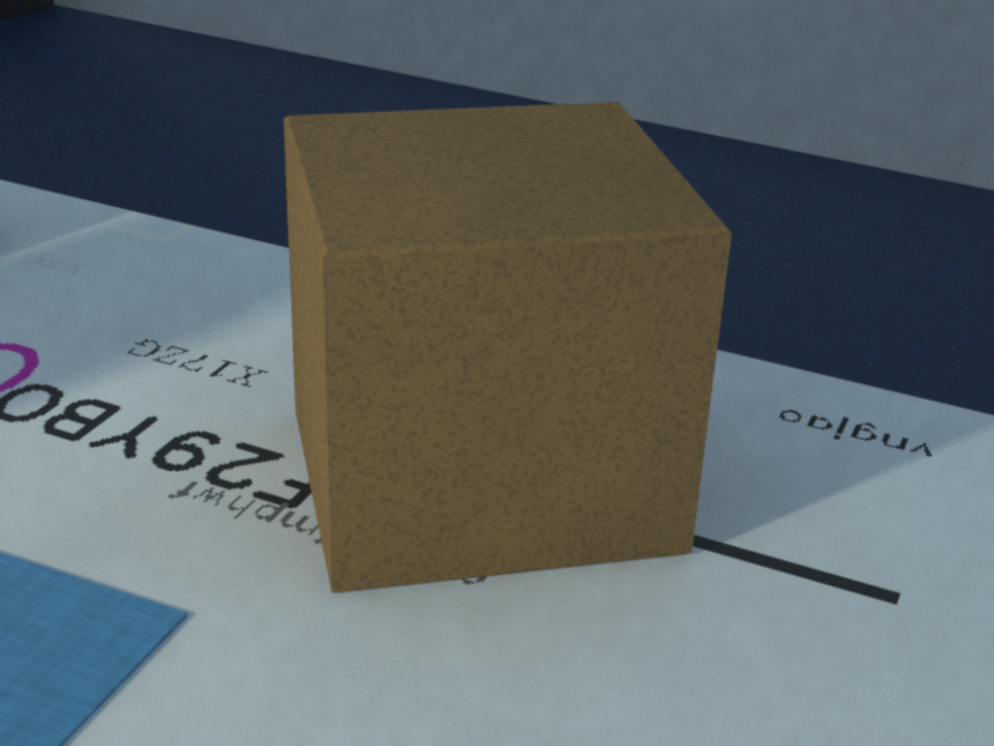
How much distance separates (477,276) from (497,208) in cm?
1.6

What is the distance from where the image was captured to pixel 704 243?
24.8 cm

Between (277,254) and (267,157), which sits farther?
(267,157)

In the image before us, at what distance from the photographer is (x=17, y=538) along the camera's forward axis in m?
0.279

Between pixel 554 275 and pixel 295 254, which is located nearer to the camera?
pixel 554 275

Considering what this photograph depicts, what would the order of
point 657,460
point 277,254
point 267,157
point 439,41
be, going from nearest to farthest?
point 657,460, point 277,254, point 267,157, point 439,41

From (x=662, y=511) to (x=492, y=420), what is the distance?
41mm

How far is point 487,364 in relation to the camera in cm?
25.0

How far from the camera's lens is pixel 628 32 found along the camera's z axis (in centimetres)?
282.1

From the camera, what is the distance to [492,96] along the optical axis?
2981mm

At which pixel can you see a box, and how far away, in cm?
(498,339), 24.8 cm

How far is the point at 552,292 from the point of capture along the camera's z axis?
246 millimetres

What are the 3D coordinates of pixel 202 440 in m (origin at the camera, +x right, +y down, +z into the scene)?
(-0.063, 0.014, 0.311)

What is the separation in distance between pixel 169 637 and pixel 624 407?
9.0 centimetres

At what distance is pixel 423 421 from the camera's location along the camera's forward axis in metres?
0.253

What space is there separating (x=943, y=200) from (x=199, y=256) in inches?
93.59

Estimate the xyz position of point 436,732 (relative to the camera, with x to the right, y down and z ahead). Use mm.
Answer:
(-10, 58, 238)

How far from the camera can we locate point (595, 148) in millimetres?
278
